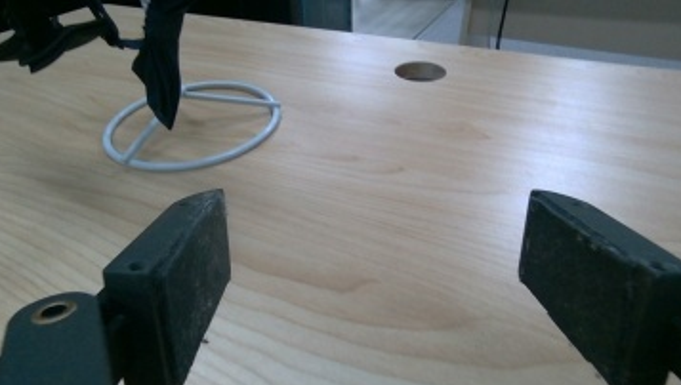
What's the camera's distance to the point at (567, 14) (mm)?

1265

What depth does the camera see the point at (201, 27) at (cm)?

53.5

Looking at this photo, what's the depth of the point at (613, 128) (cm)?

30.8

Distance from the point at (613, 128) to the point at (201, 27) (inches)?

18.7

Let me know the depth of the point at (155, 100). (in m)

0.249

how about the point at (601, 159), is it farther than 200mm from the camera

yes

